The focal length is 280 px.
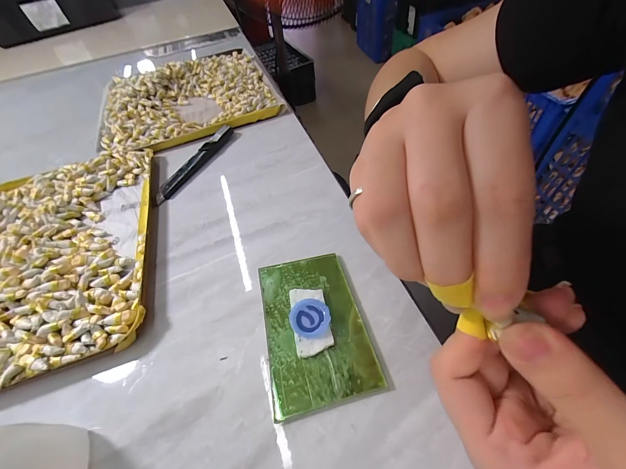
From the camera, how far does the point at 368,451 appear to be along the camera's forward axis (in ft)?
0.504

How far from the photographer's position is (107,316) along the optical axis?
0.203 m

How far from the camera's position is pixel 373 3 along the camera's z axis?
1883 millimetres

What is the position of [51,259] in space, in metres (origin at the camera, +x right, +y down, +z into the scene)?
(-0.224, 0.022, 0.240)

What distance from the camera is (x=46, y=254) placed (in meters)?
0.241

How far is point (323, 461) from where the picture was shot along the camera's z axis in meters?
0.153

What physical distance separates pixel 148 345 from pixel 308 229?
5.94 inches

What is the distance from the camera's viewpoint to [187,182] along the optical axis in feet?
1.000

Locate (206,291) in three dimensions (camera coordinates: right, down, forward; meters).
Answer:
(-0.085, 0.045, 0.223)

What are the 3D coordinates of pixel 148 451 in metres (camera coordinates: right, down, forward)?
(-0.096, 0.126, 0.163)

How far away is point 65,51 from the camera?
0.673m

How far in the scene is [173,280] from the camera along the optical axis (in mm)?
233

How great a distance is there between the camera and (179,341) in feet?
0.656

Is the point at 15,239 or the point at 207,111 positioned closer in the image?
the point at 15,239

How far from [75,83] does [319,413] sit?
0.695 m

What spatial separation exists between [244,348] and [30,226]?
0.794ft

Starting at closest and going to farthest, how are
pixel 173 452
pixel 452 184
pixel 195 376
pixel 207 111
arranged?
pixel 452 184
pixel 173 452
pixel 195 376
pixel 207 111

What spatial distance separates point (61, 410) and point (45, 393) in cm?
1.9

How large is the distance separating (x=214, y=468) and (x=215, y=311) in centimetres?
9.3

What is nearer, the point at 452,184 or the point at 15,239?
the point at 452,184

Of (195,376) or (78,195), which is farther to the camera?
(78,195)

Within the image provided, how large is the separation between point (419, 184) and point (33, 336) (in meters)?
0.267

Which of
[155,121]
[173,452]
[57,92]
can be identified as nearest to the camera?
[173,452]
